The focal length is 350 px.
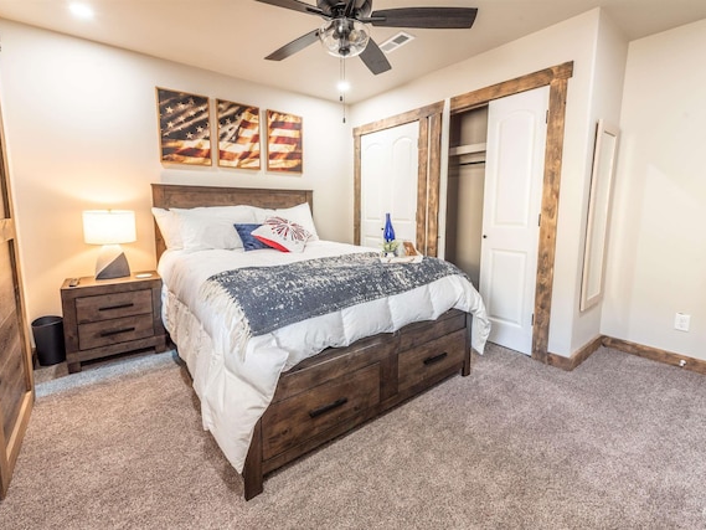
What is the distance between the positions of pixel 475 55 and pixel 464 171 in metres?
1.11

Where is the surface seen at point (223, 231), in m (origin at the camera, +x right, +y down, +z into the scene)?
(-1.09, -0.28, 2.91)

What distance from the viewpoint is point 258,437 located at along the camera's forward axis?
1437mm

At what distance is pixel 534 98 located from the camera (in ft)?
8.74

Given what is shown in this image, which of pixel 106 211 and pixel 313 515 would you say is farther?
pixel 106 211

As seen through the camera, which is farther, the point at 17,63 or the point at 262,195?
the point at 262,195

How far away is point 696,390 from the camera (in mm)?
2338

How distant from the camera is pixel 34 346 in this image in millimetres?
2634

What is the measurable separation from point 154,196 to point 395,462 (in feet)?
9.41

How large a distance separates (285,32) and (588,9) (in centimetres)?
208

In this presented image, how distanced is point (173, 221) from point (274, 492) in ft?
7.42

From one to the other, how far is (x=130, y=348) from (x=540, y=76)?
3736 mm

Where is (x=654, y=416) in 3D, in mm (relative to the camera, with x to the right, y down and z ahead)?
(1746, 878, 2032)

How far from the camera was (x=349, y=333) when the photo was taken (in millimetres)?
1711

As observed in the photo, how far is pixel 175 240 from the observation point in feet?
9.31

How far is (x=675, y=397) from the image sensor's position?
7.35 ft

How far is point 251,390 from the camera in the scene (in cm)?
139

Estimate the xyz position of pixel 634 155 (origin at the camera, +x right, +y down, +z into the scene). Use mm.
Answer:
(2244, -870, 2793)

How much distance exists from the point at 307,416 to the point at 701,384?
2.75 meters

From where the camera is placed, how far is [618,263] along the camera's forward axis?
2.95 meters

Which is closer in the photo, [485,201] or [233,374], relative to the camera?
[233,374]

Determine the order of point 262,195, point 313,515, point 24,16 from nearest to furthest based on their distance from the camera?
point 313,515 → point 24,16 → point 262,195

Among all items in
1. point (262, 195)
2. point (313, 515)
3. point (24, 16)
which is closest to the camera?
point (313, 515)
